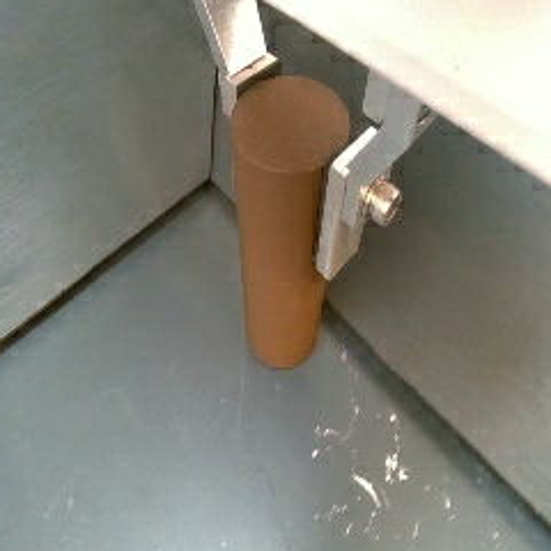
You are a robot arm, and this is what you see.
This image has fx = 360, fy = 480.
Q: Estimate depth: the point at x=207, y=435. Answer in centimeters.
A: 17.4 centimeters
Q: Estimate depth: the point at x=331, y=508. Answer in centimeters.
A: 15.6 centimeters
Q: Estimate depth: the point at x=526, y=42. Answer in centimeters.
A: 6.2 centimeters
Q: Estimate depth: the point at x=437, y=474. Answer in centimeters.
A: 16.2 centimeters
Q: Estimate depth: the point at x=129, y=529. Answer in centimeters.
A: 15.4 centimeters
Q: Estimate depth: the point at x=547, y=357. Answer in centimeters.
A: 14.4 centimeters
